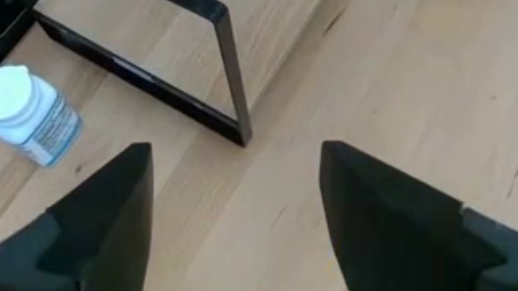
[request] The divider near (x=236, y=78): still ahead of the fingertips after they advance 3 inches in the direction they face? Return a boolean.
[reply] True
